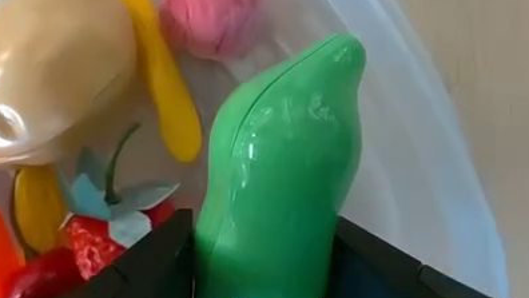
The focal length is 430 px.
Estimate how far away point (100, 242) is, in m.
0.120
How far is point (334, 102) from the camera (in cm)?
7.9
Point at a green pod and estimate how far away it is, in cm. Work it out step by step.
Pixel: (285, 143)
Edge pixels: (204, 202), (335, 223)
Span in the image = √((335 - 204)² + (223 - 202)²) = 133 px
Actual span ≈ 2.6 cm
Depth = focal length × actual span / span in the image = 430 × 2.6 / 133 = 8.4 cm
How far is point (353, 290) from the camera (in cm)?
8.0
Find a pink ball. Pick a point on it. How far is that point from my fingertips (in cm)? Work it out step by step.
Where the fingertips would meet: at (261, 231), depth ≈ 11.0 cm
Pink ball: at (210, 11), depth ≈ 12.0 cm
Ahead = object depth - fingertip depth = 12.0 - 11.0 = 1.0 cm
Right of the fingertips ≈ -1.3 cm
Down from the fingertips ≈ -5.9 cm
Total distance = √(ahead² + right² + down²) = √(1.0² + (-1.3)² + (-5.9)²) = 6.1 cm
